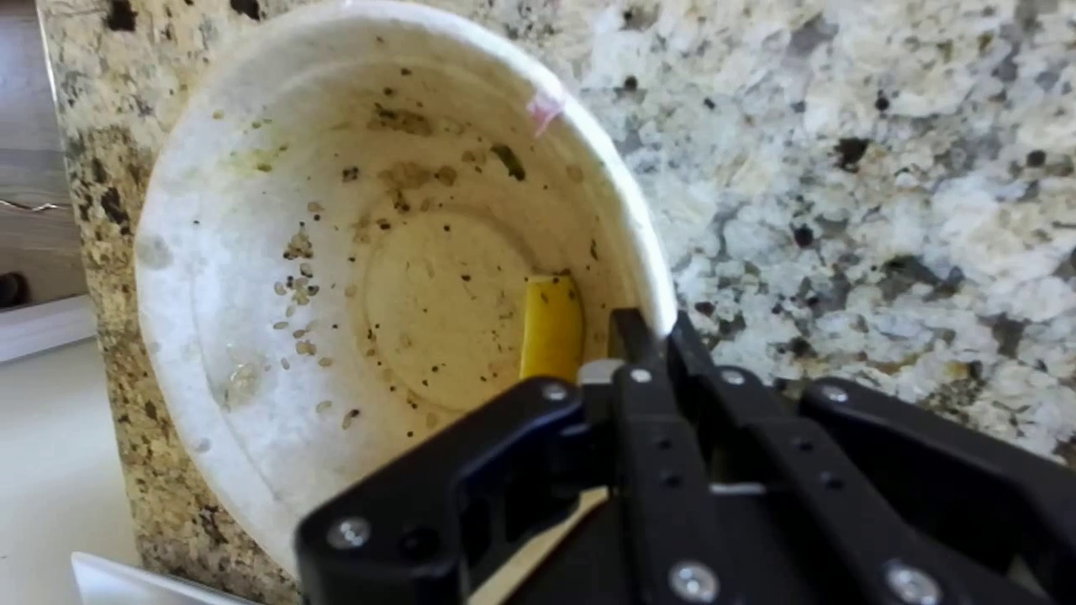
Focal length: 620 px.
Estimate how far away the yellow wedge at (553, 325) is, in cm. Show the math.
Actual span ~ 2.1 cm
Endpoints: (524, 324), (584, 328)
Apparent span = sqrt((584 - 524)**2 + (328 - 324)**2) = 60 px
Distance from the camera = focal length * actual span / apparent span = 620 * 2.1 / 60 = 21.7 cm
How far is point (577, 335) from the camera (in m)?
0.217
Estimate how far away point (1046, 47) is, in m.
0.165
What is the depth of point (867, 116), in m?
0.185
